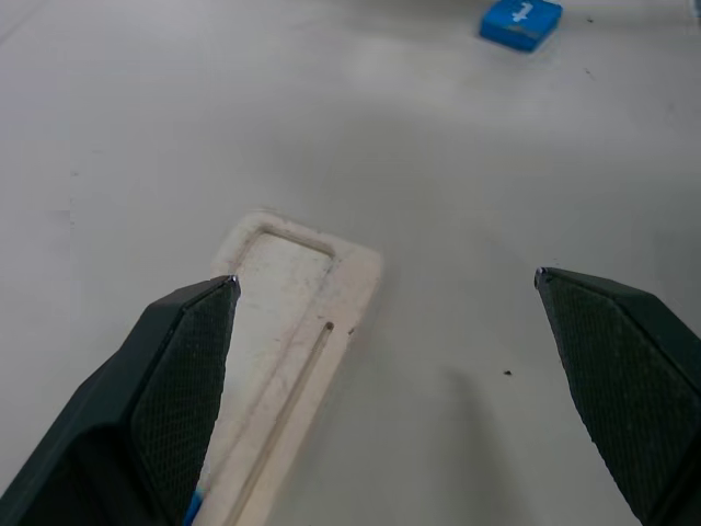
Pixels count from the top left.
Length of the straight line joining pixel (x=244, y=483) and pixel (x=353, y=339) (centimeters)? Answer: Approx. 5.4 cm
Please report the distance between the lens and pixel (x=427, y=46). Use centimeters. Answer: Approx. 22.4 cm
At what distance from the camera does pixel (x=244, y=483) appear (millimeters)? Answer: Approx. 124 mm
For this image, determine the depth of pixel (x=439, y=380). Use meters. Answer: Approx. 0.136 m
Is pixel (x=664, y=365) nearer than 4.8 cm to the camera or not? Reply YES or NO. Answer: NO
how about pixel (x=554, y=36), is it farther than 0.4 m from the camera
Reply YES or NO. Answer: NO
